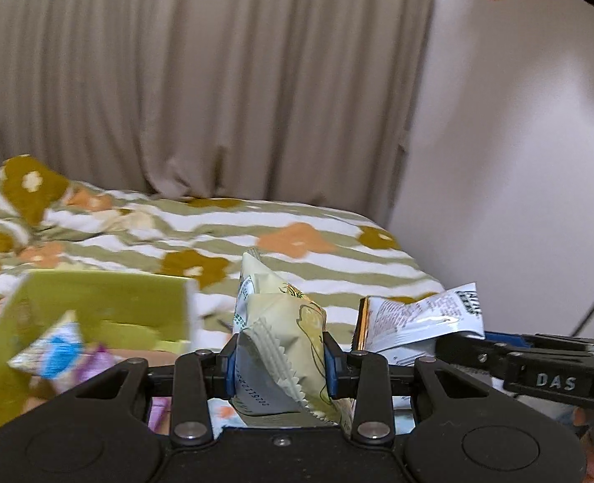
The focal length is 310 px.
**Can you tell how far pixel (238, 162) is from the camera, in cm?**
Depth: 135.2 centimetres.

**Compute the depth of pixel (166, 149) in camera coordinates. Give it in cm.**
122.3 centimetres from the camera.

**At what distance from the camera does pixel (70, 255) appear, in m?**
I'd estimate 0.804 metres.

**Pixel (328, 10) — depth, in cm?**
110.0 centimetres.

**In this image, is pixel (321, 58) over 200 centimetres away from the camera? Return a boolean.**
false

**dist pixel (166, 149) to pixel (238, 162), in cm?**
Roughly 33.2 centimetres in a straight line.

